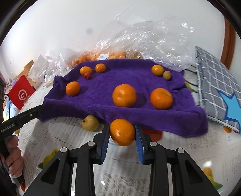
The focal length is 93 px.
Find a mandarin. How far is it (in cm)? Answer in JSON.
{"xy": [122, 132], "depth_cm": 10.2}
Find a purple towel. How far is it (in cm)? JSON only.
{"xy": [105, 84], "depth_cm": 23.9}
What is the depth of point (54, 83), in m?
0.221
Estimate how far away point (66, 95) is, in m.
0.227
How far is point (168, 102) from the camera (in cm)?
14.5
